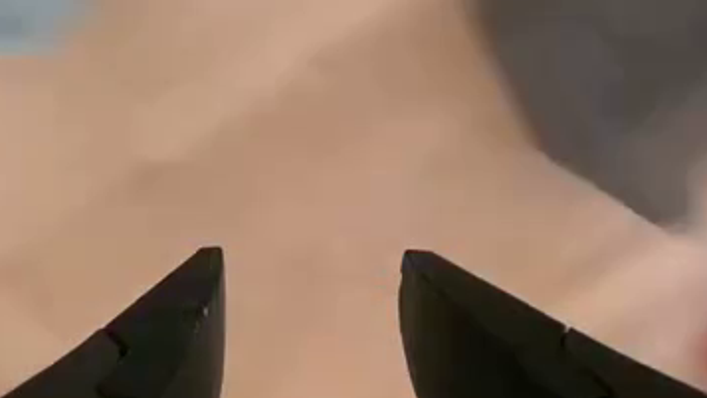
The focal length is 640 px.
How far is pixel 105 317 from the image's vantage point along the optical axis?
309 mm

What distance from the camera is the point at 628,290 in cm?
40.8

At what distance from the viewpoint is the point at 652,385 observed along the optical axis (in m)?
0.069

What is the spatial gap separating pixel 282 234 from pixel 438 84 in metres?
0.108

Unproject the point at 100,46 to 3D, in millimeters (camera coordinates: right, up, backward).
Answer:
(-112, 68, -268)

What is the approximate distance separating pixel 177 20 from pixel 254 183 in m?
0.086

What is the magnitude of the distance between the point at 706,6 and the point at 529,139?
0.379 ft

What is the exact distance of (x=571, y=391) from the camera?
6.7 centimetres

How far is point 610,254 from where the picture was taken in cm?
39.5

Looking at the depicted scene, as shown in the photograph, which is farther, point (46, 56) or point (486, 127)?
point (486, 127)

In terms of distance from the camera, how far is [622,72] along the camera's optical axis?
1.175 ft

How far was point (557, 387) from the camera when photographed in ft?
0.221

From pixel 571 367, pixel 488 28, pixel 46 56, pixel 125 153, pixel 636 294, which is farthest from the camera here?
pixel 636 294

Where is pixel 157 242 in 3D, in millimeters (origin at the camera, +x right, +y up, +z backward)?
(-96, -21, -305)

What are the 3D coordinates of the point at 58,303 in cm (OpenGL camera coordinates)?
(-14.4, -5.2, -29.9)

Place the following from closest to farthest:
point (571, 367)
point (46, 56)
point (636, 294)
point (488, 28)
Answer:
point (571, 367) < point (46, 56) < point (488, 28) < point (636, 294)

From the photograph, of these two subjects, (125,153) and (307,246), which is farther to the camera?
(307,246)

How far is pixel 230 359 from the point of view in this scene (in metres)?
0.338

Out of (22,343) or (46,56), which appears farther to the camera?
(22,343)

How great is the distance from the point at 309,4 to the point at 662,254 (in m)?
0.258

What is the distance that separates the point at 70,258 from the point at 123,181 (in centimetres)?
4.6

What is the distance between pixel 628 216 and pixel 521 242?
0.217ft

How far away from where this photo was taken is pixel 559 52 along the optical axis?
34.2 centimetres
